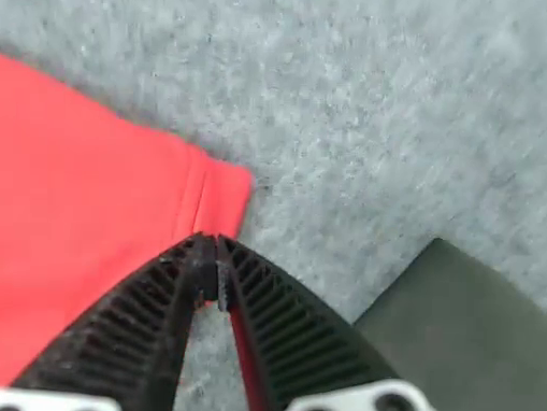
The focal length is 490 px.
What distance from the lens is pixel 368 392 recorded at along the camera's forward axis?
8.1 centimetres

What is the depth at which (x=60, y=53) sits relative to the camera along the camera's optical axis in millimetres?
168

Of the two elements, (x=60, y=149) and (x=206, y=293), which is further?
(x=60, y=149)

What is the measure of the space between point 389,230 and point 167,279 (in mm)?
121

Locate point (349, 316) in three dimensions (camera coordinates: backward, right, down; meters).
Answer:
(-0.213, 0.032, 0.047)

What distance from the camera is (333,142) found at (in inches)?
7.71

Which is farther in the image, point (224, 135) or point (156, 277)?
point (224, 135)

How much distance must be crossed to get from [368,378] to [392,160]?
129 millimetres

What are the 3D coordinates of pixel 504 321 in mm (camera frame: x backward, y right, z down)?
(-190, 86, 43)

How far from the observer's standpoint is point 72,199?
6.76 inches

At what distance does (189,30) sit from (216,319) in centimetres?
11.3

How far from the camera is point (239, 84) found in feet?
0.601

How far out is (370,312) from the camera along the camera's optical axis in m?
0.209

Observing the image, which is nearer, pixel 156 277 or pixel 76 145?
pixel 156 277

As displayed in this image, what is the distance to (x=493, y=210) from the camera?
0.217 metres

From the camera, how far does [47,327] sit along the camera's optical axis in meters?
0.175

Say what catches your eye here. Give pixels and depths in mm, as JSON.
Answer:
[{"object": "dark green shirt", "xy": [468, 350], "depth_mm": 187}]

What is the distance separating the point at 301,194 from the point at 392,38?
71mm
